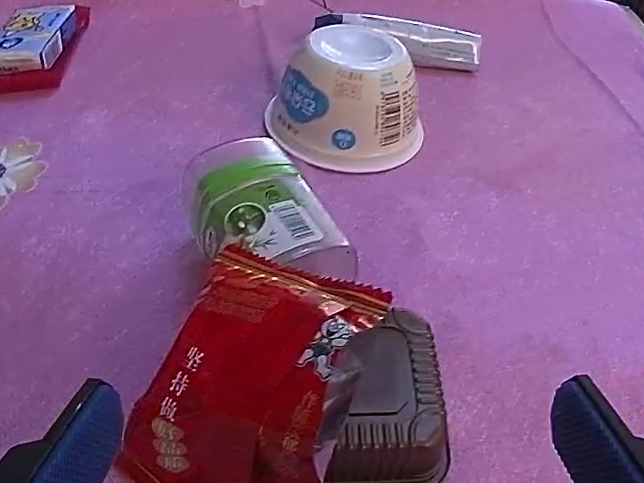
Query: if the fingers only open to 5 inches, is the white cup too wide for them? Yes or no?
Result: No
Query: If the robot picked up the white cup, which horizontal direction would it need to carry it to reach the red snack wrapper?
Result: left
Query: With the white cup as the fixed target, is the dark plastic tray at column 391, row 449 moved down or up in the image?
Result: up
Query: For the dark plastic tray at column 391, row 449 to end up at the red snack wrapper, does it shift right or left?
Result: left
